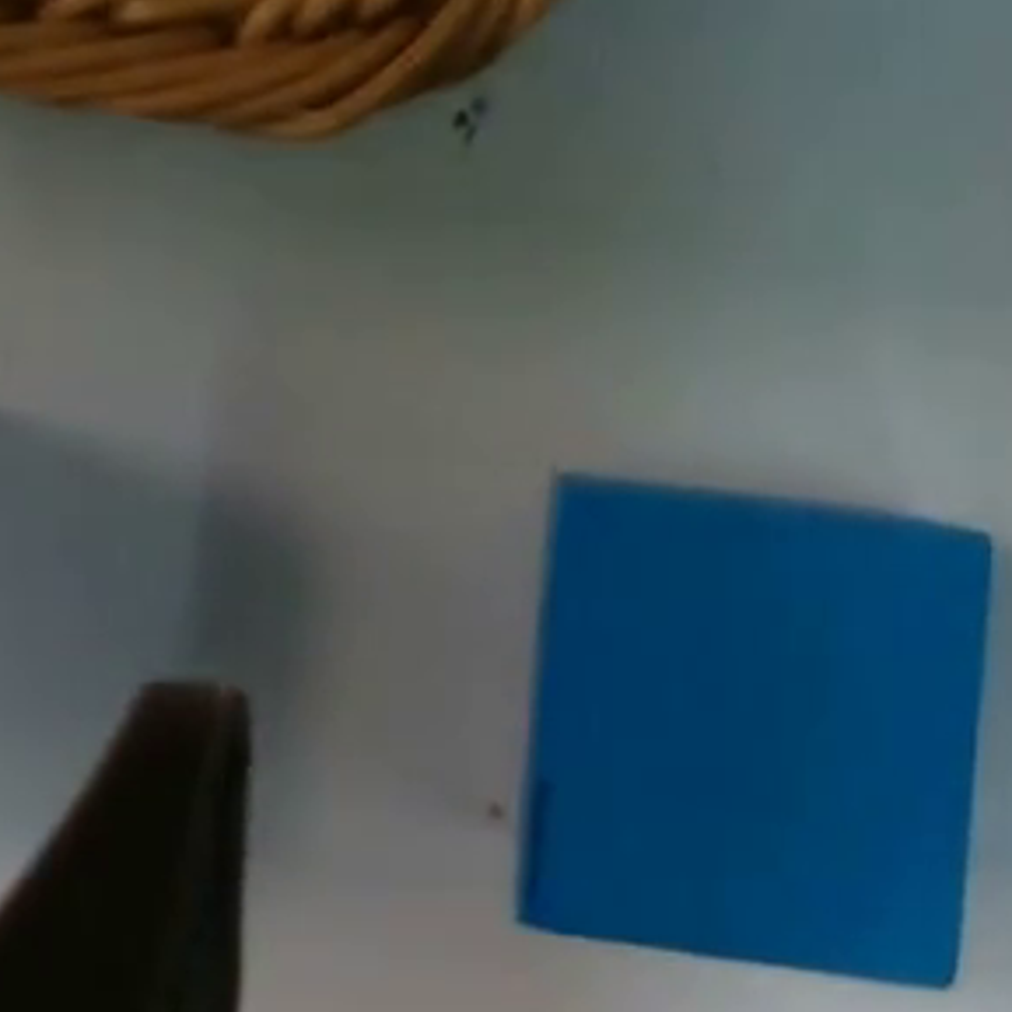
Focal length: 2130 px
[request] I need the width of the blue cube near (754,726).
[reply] 0.048 m.
